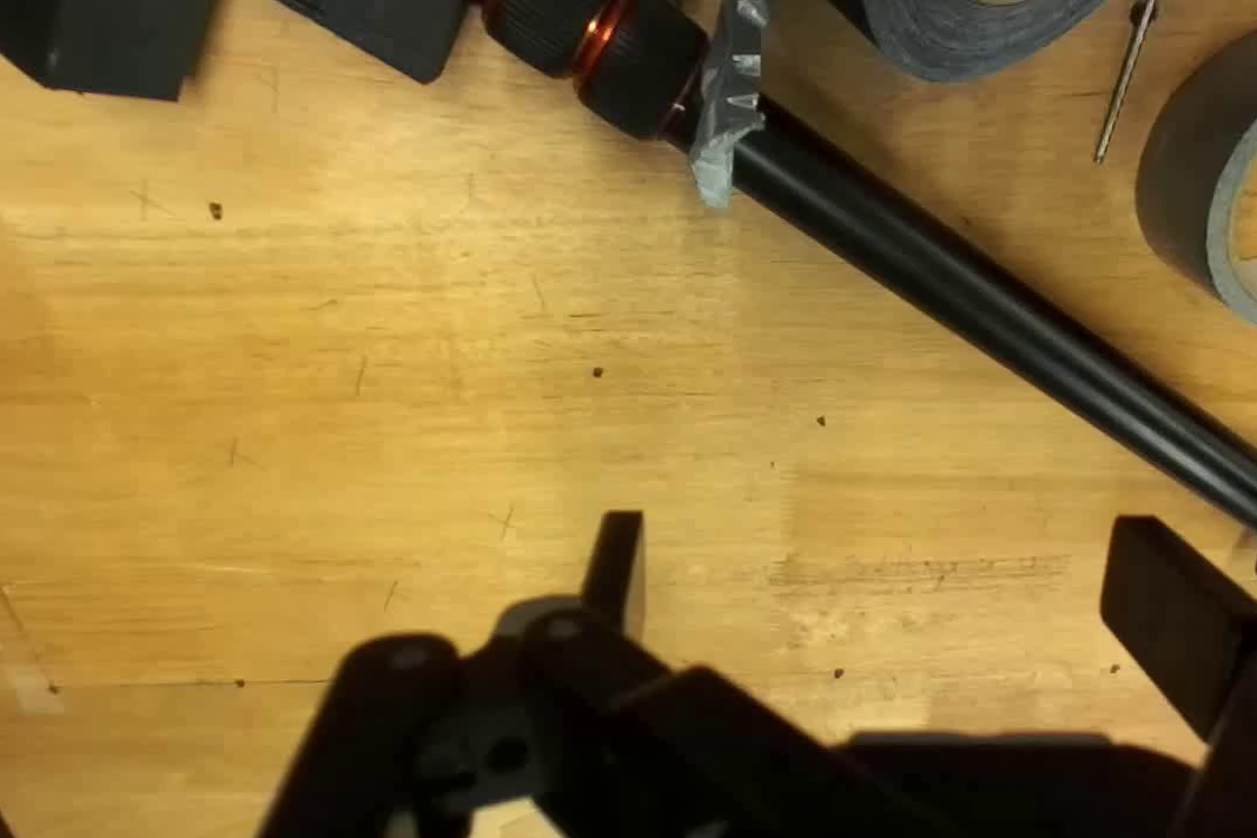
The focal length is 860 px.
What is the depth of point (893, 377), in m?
0.347
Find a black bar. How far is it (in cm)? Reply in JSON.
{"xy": [805, 180], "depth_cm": 26.0}
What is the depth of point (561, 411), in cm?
34.7
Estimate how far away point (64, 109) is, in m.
0.284
